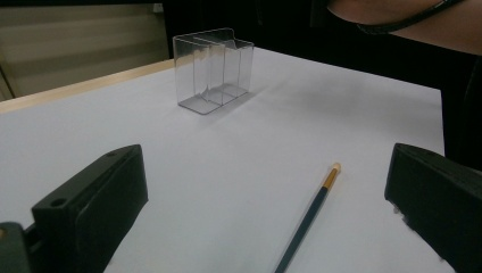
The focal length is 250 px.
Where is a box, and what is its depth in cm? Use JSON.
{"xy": [213, 69], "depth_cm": 34.2}
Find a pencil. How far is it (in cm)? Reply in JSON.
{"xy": [309, 218], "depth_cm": 21.6}
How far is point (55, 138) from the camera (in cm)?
29.0
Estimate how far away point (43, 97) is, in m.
0.412
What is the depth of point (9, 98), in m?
1.210
